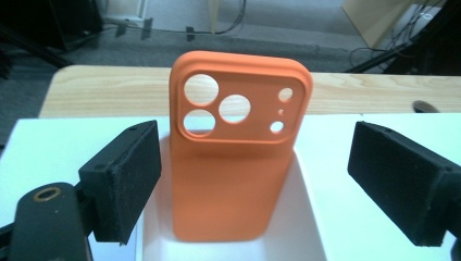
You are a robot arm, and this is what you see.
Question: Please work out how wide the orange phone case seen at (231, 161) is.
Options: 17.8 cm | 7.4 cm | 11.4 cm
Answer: 7.4 cm

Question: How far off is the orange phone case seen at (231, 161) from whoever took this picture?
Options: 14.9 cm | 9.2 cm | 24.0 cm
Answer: 14.9 cm

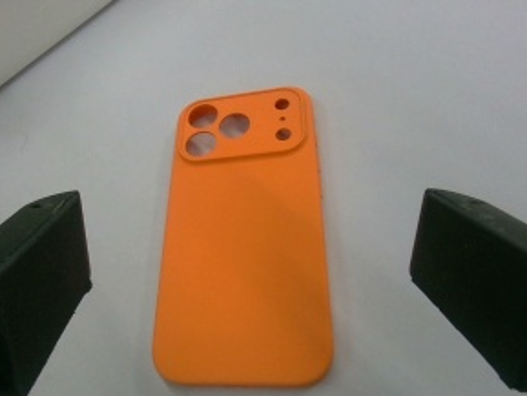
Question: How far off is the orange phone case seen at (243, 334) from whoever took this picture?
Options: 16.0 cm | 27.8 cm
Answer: 16.0 cm

